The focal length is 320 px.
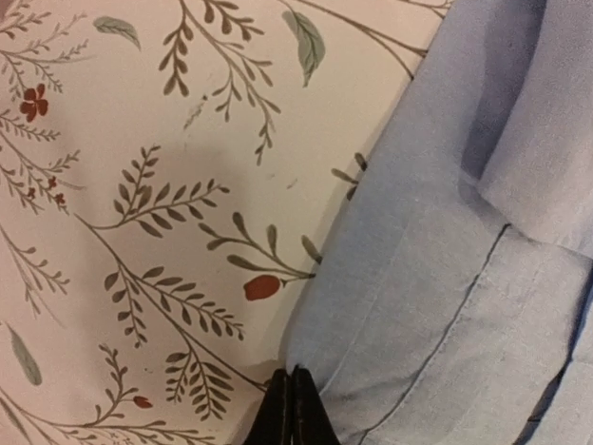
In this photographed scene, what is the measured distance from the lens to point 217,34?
8.8cm

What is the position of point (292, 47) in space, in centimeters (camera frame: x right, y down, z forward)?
(-0.1, -5.5, 9.1)

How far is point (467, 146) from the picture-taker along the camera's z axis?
0.10 metres

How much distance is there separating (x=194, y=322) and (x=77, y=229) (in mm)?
48

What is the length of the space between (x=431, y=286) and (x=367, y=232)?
0.03 m

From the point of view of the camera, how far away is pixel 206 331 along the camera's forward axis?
0.303ft

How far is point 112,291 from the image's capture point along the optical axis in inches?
3.48

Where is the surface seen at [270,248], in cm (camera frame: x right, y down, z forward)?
(-0.8, 0.8, 9.3)

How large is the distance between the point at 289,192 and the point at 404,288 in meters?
0.05

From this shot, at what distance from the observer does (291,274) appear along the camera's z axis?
9.4 centimetres

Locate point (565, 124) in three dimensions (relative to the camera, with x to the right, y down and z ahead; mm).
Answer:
(74, -26, 64)

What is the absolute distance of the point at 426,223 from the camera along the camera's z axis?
99mm

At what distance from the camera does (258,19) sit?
8.9cm

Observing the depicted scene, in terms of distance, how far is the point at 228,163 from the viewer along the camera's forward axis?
91 millimetres

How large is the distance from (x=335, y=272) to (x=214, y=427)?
6.8cm

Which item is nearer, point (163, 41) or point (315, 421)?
point (315, 421)

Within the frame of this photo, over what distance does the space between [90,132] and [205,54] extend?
44mm

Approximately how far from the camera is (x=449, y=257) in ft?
0.33

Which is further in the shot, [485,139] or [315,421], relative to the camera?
[485,139]

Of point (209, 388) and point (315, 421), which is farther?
point (209, 388)

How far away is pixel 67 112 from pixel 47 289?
0.06m
